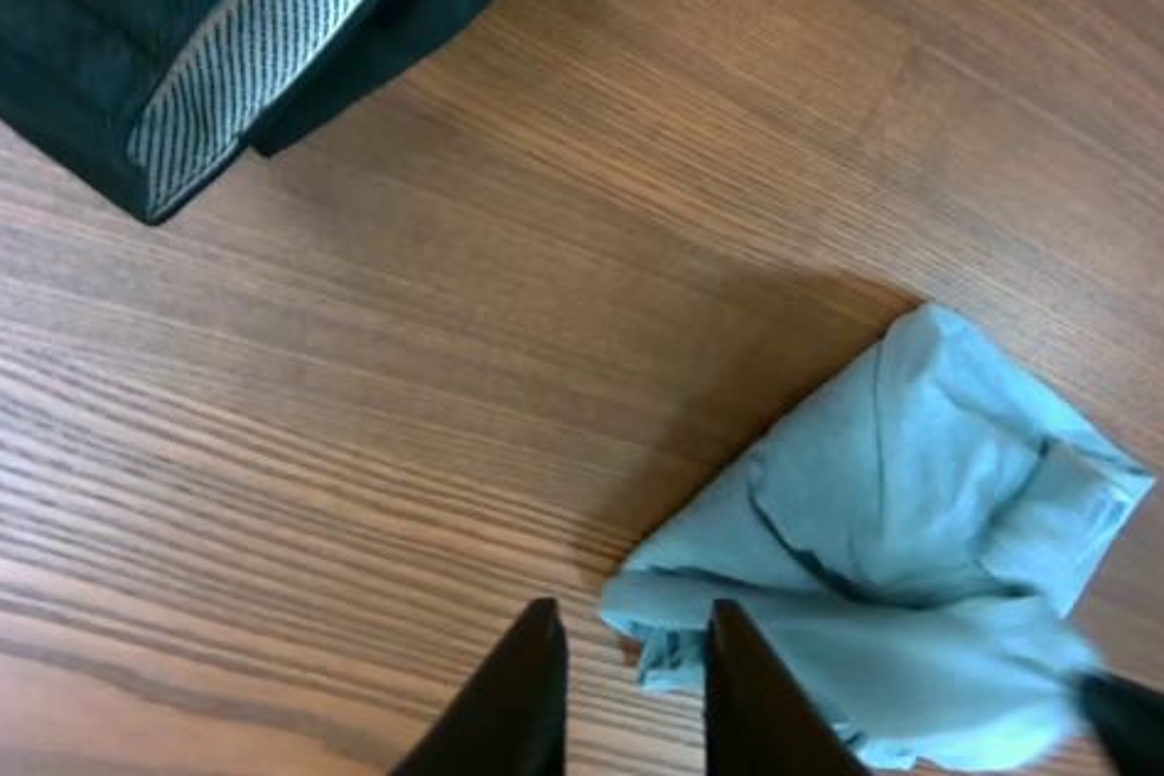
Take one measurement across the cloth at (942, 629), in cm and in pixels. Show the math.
Physical span: about 16.6 cm
Edge pixels: (766, 433), (1048, 747)
Span in pixels = sqrt((1048 - 766)^2 + (747 - 433)^2) = 422 px
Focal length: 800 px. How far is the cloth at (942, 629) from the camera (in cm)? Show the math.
Depth = focal length * physical span / span in pixels = 800 * 16.6 / 422 = 31.5 cm
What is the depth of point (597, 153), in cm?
28.0
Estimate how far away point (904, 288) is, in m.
0.33
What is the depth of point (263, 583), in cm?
29.5
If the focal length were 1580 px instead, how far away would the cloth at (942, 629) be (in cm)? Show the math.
Depth = focal length * physical span / span in pixels = 1580 * 16.6 / 422 = 62.2 cm
